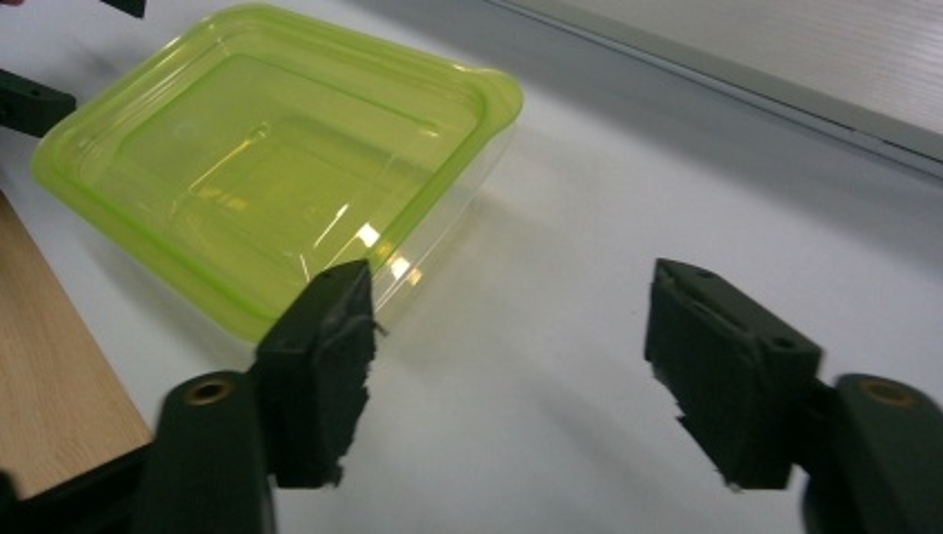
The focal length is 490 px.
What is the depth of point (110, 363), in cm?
18.3
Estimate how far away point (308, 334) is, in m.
0.070
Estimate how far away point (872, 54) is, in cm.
18.7
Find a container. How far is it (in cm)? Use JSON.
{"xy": [283, 154], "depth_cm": 20.5}
